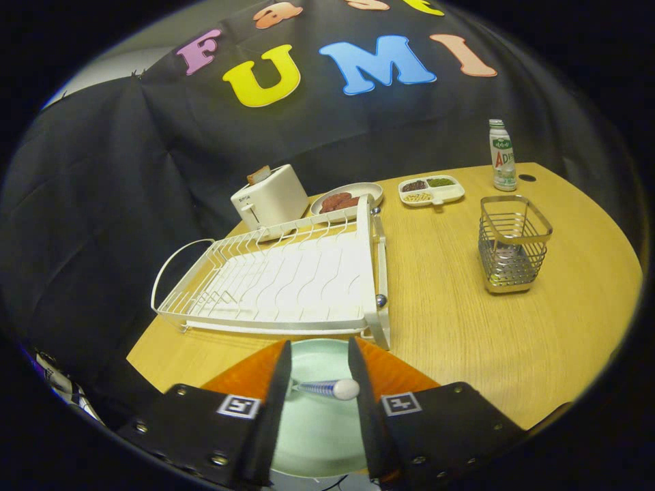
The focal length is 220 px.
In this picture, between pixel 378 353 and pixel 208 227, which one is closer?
pixel 378 353

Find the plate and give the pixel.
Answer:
[316, 436]

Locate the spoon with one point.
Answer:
[327, 389]

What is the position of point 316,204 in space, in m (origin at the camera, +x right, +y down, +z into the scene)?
(-0.031, -0.130, 0.605)

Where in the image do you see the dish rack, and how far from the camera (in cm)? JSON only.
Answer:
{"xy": [289, 279], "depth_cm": 37.8}

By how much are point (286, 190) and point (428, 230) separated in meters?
0.35

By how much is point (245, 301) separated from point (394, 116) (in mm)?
742

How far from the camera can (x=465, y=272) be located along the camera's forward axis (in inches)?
9.98

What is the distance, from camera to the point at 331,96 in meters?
0.59

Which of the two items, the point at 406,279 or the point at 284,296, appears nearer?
the point at 406,279

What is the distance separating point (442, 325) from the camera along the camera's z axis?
0.20 m

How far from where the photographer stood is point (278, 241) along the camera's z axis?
54.0cm

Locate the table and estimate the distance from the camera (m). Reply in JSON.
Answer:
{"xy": [460, 327], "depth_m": 0.191}

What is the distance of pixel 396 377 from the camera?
0.09 m

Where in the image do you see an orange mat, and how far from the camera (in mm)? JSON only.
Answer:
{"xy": [391, 372], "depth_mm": 91}

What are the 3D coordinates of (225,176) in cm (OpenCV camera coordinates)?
(-43.0, -33.9, 84.1)

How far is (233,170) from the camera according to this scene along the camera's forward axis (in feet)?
2.69

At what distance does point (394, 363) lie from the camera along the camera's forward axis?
0.10 metres

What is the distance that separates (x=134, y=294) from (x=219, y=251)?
533 mm

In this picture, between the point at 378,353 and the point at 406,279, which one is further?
the point at 406,279

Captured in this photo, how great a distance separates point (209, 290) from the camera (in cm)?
44.6

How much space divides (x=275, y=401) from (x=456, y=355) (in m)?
0.18
